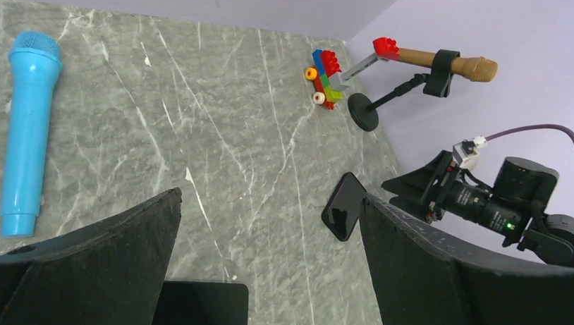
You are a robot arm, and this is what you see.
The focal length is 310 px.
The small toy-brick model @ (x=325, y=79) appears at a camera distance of 695 millimeters.
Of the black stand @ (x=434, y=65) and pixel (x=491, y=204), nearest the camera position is pixel (x=491, y=204).
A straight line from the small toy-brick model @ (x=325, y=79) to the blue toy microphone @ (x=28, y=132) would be 548 millimeters long.
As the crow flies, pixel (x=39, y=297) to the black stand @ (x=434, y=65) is 735 millimeters.
